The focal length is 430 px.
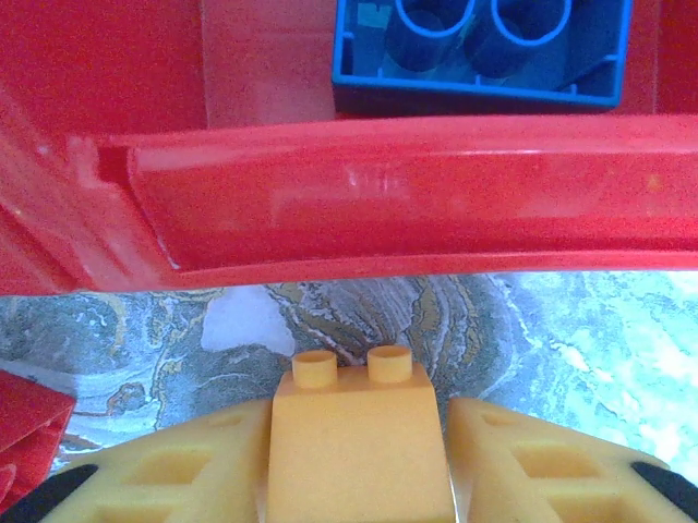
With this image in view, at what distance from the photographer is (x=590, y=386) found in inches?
3.97

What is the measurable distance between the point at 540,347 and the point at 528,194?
2.25 inches

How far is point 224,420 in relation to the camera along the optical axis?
7.9 centimetres

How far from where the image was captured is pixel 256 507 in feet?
0.247

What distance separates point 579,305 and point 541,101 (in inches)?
1.92

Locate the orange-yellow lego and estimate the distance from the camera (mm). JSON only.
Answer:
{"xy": [357, 436], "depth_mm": 72}

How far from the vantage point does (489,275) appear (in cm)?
9.8

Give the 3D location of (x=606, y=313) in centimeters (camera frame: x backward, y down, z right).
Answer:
(-10.0, 1.2, 5.9)

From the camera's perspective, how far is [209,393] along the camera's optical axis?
0.326 ft

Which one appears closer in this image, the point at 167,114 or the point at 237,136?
the point at 237,136

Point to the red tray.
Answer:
(382, 207)

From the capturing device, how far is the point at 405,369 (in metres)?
0.080

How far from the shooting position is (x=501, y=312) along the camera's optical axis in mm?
99

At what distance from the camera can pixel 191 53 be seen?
0.086m

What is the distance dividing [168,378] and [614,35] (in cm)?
11.3

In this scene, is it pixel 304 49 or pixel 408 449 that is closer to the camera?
pixel 408 449

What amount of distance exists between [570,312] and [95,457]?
9.9cm

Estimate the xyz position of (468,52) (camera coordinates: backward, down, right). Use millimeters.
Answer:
(-85, -42, 23)

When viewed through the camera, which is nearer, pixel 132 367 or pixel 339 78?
pixel 339 78
